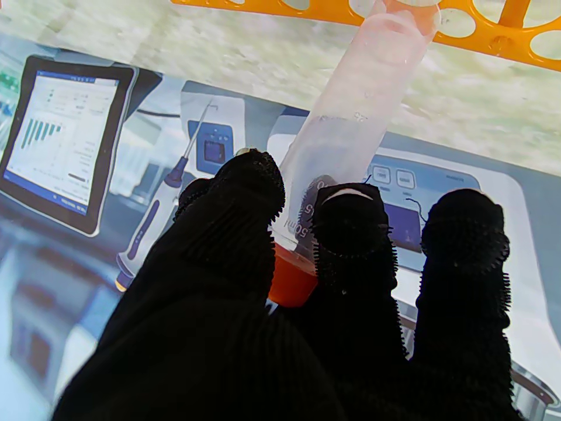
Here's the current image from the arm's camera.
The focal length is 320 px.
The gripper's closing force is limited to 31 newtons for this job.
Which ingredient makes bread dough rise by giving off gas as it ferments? Yeast
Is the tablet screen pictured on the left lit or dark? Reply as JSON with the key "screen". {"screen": "lit"}
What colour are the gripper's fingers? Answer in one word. Black
Can you measure the capped test tube located at [353, 111] to the spot at pixel [85, 61]? approximately 88.9 cm
What distance is the capped test tube located at [353, 111] from the camera at? approximately 13.0 cm
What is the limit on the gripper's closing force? 31 newtons
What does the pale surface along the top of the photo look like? It has a mottled, marble-like pattern in cream and pale green.
